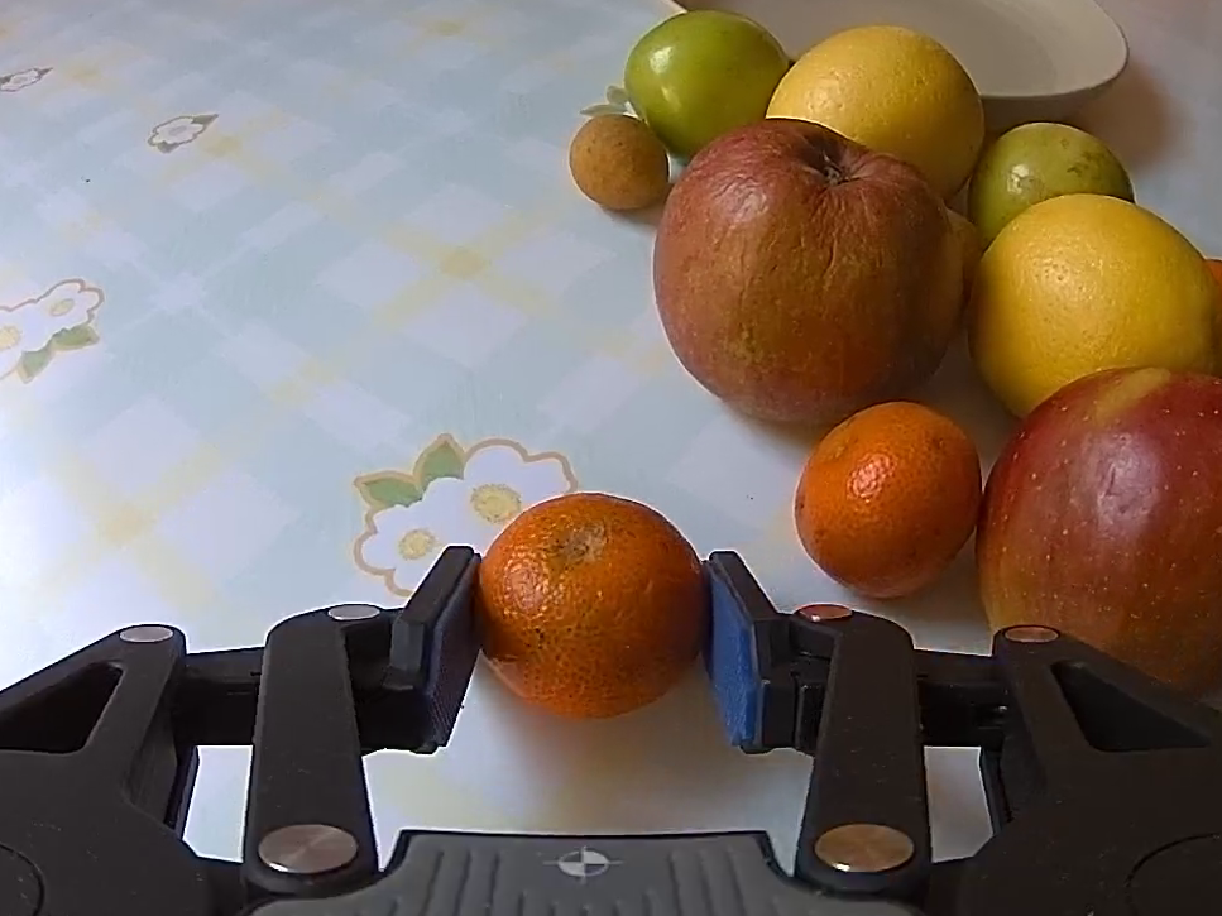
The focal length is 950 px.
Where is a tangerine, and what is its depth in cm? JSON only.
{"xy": [589, 605], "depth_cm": 12.9}
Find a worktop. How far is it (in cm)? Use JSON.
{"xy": [125, 252], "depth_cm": 24.9}
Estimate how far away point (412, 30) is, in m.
0.354
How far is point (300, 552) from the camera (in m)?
0.178
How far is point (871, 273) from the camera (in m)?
0.170
